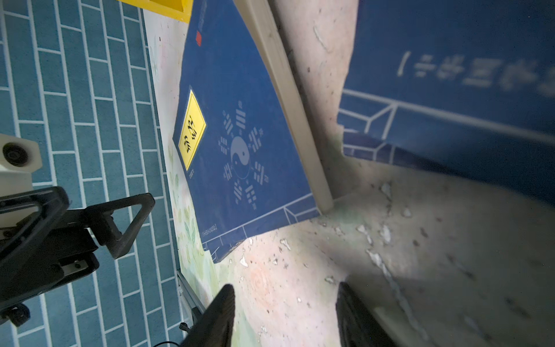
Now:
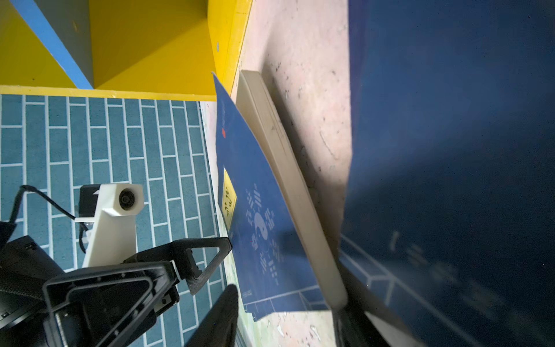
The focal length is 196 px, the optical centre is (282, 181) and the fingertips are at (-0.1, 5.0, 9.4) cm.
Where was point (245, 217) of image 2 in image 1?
[217, 146]
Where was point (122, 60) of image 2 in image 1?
out of view
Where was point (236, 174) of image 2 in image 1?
[210, 95]
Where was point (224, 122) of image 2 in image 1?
[203, 22]
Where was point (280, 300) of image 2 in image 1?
[256, 223]
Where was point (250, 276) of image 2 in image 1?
[217, 210]
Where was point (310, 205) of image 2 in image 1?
[299, 99]
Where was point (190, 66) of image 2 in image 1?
out of view
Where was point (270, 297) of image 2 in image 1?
[243, 224]
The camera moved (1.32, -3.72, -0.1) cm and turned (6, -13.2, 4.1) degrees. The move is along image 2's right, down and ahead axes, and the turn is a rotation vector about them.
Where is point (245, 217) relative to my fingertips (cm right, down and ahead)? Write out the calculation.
Same point in image 1: (217, 146)
Lens distortion: small, but non-square pixels can throw off triangulation
Estimated depth: about 14.8 cm
Right of the camera: about -2.8 cm
Down from the camera: about 2.5 cm
Offset = (right, down, depth) - fingertips = (-2.8, 2.5, 14.8) - (-0.1, 5.0, 9.4) = (-2.7, -2.5, 5.4) cm
If I closed now, would that point be between the fingertips? no
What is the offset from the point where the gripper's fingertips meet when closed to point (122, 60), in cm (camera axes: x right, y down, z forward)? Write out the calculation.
Same point in image 1: out of view, so can't triangulate
Estimated depth: about 20.5 cm
Right of the camera: about -16.7 cm
Down from the camera: about -11.8 cm
Offset = (right, down, depth) - fingertips = (-16.7, -11.8, 20.5) - (-0.1, 5.0, 9.4) = (-16.6, -16.8, 11.1) cm
If I closed now, would that point be between the fingertips? no
